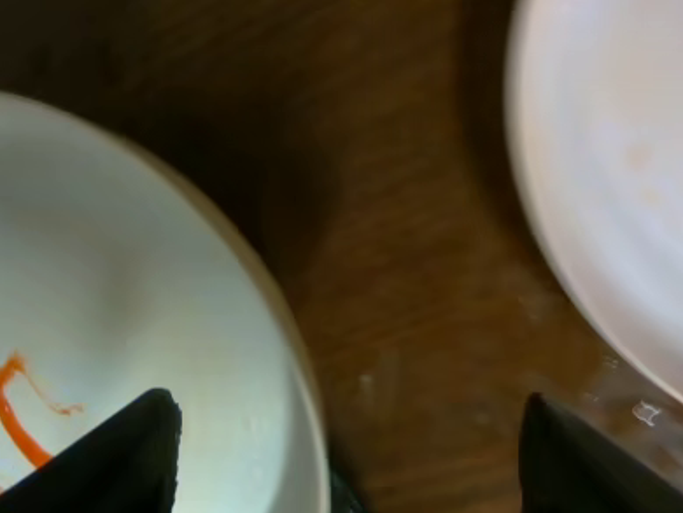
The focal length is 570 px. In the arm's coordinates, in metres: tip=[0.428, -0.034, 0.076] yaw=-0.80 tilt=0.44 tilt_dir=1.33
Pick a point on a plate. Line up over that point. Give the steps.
Plate: at (37, 282)
Going straight down, the gripper lands at: (411, 307)
Error right in the picture ~ -0.117 m
Error up in the picture ~ 0.006 m
Picture right, in the arm's axes = (cos(yaw), sin(yaw)) = (cos(-0.80), sin(-0.80)) = (0.697, -0.717)
Picture up, in the arm's axes = (-sin(yaw), cos(yaw)) = (0.717, 0.697)
Move = error right * picture right + error up * picture up = -0.117 * (0.697, -0.717) + 0.006 * (0.717, 0.697) = (-0.077, 0.088) m
Goal = tip + move = (0.428, -0.034) + (-0.077, 0.088) = (0.351, 0.054) m
Distance to move = sqrt((-0.077)**2 + 0.088**2) = 0.117 m
Already lined up (within 0.02 m)? 0.117 >= 0.02, so no
